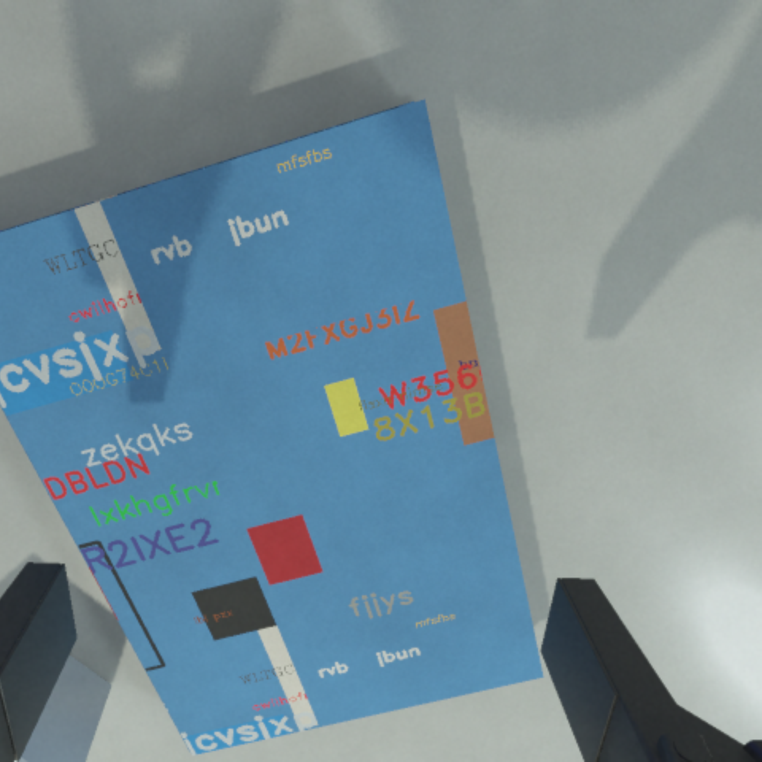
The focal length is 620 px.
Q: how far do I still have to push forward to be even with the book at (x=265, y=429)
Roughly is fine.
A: ~5 cm.
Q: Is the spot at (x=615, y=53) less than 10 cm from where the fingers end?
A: Nope.
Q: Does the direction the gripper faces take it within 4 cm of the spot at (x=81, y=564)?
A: Nope.
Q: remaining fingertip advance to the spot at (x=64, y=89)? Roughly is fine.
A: ~6 cm.
